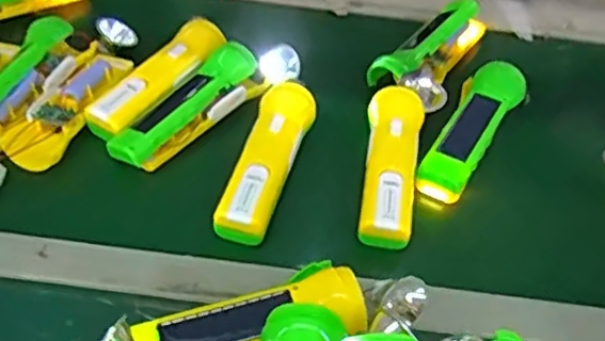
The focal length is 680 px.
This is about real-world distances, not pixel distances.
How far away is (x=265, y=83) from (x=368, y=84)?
0.12 m

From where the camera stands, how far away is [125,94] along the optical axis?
636 millimetres

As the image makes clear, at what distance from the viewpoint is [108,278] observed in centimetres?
52.6

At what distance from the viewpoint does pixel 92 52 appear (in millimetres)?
695

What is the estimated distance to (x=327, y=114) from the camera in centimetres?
70.9

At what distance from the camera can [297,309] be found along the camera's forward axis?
1.362ft

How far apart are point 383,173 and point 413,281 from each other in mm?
116

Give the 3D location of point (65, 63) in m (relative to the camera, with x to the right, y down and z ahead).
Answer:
(-0.234, -0.106, 0.670)

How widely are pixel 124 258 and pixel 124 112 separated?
15.7 centimetres

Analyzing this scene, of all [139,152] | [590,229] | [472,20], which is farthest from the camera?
[472,20]

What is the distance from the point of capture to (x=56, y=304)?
50.7 centimetres

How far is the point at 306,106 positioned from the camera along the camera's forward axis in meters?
0.64

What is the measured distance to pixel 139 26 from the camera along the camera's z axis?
0.81 meters

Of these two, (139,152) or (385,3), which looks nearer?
(139,152)

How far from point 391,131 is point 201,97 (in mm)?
179

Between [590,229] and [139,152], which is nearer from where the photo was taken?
[139,152]

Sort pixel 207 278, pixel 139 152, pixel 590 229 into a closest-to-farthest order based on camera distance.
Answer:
pixel 207 278 < pixel 139 152 < pixel 590 229

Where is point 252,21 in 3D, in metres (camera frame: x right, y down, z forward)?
(-0.059, -0.175, 0.802)

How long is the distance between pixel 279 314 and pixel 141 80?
1.070ft

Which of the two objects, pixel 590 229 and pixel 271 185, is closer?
pixel 271 185

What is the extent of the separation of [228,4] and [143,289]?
432 millimetres

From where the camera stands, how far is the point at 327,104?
714 millimetres

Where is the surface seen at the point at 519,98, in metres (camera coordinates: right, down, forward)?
(0.216, -0.072, 0.682)
